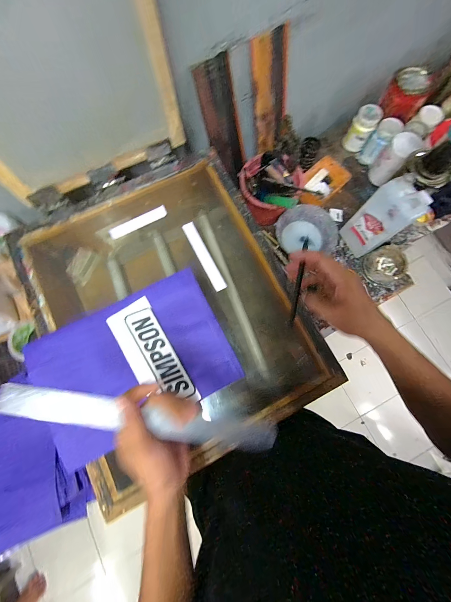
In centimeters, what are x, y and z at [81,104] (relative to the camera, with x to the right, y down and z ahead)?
(-25.3, -34.4, 40.7)

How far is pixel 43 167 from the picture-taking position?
43.6 centimetres

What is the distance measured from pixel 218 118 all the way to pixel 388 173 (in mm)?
478

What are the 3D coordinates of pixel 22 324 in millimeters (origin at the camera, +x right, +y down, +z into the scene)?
(-515, 60, 590)

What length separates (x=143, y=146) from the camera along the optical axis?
1.589 feet

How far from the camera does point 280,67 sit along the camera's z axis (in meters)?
0.53

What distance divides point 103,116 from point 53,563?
189.6cm

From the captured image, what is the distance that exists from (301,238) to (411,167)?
0.946 ft

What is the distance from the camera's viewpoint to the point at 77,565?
1208 millimetres

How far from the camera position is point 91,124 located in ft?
1.42

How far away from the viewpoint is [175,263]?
60.6 centimetres

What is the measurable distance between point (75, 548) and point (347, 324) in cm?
182.5

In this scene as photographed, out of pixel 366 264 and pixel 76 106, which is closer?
pixel 76 106

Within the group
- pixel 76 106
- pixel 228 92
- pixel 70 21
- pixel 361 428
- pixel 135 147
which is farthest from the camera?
pixel 361 428

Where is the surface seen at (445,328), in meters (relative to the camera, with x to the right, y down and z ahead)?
(1.396, 0.176, 1.478)

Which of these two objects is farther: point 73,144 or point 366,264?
point 366,264

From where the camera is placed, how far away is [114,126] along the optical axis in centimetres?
44.5

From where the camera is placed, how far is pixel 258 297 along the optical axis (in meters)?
0.63

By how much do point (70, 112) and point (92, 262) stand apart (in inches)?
12.48

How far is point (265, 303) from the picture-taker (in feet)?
2.05

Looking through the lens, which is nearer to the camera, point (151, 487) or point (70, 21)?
point (151, 487)

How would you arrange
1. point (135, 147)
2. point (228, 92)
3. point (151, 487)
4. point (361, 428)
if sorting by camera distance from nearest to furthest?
point (151, 487) → point (135, 147) → point (228, 92) → point (361, 428)

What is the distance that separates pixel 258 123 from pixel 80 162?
440 mm
